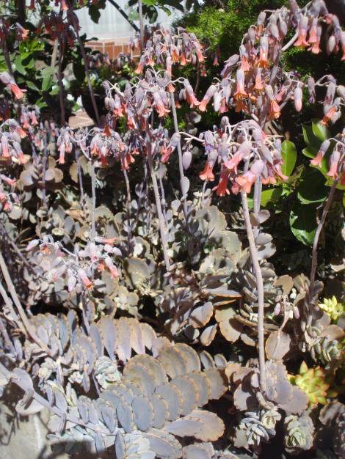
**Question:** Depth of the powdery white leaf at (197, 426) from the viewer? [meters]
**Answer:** It's about 0.663 meters away.

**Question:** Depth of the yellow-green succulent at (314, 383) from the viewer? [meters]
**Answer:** It's about 0.690 meters away.

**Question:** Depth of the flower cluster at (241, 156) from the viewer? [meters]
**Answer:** It's about 0.534 meters away.

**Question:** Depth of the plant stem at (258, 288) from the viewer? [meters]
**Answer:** It's about 0.595 meters away.

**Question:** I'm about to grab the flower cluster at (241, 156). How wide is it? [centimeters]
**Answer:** Around 8.4 centimeters across.

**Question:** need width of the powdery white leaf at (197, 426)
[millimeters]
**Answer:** Maybe 31 millimeters.

